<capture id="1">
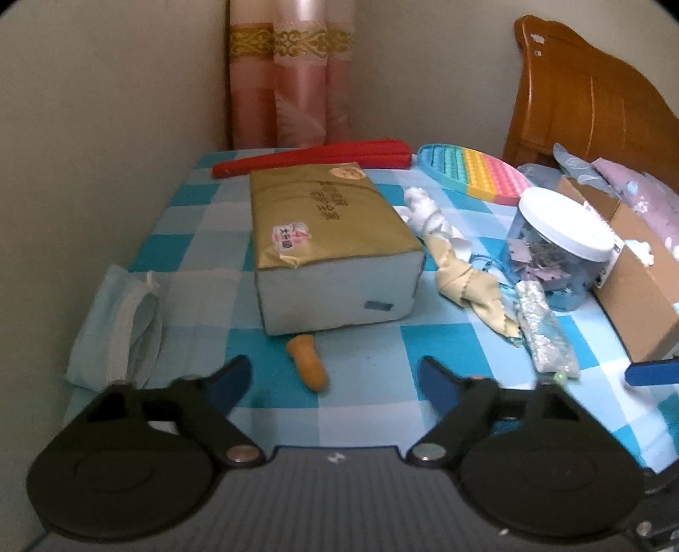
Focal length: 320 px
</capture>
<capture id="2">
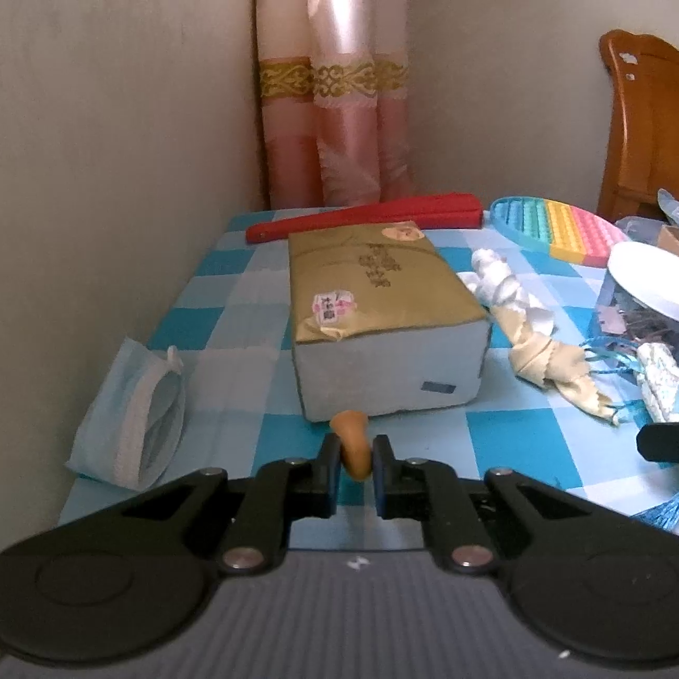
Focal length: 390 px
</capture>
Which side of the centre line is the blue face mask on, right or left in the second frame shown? Left
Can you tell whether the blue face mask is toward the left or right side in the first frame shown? Left
